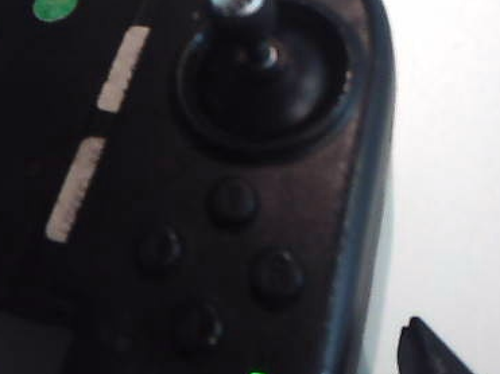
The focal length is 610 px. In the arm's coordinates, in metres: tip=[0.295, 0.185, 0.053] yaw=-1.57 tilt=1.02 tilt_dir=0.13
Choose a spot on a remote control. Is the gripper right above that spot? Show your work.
Remote control: pixel (124, 147)
Going straight down, the gripper lands at: (190, 339)
Error right in the image ≈ -0.005 m
Error up in the image ≈ 0.025 m
Image right, in the arm's axes = (cos(yaw), sin(yaw)) = (cos(-1.57), sin(-1.57)) = (0.001, -1.000)
Image up, in the arm's axes = (-sin(yaw), cos(yaw)) = (1.000, 0.001)
Move = error right × image right + error up × image up = -0.005 × (0.001, -1.000) + 0.025 × (1.000, 0.001) = (0.025, 0.005) m
Goal = tip + move = (0.295, 0.185) + (0.025, 0.005) = (0.320, 0.190) m
Length of the move = √(0.025² + 0.005²) = 0.025 m
Lined up (within 0.02 m)? 0.025 ≥ 0.02, so no
